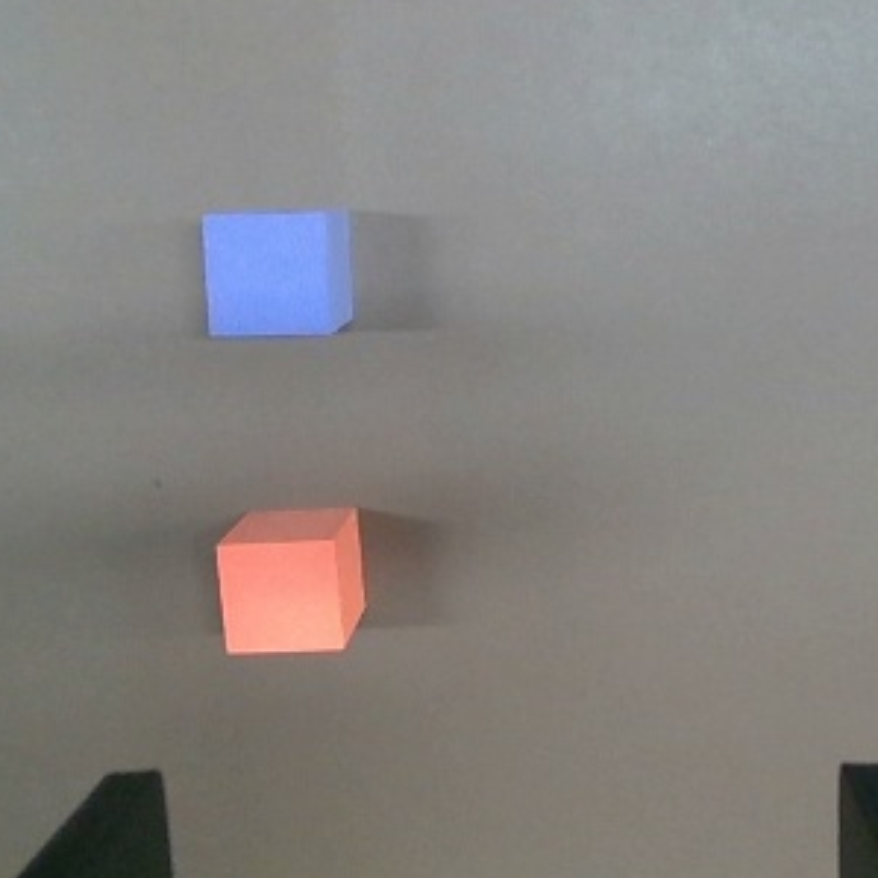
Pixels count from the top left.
1. Starting from the centre of the picture, which direction leads toward the orange block at pixel x=289, y=559, left or right?
left
2. Would the blue block at pixel x=274, y=262 be left of centre in a horizontally flipped copy of this image?
no
